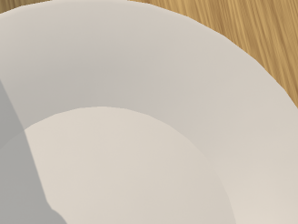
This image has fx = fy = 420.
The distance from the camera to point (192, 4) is 25 centimeters.
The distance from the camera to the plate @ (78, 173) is 22 centimeters.
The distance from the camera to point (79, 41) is 21 centimeters.
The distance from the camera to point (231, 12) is 26 centimeters.
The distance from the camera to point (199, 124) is 24 centimeters.
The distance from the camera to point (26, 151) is 21 centimeters.
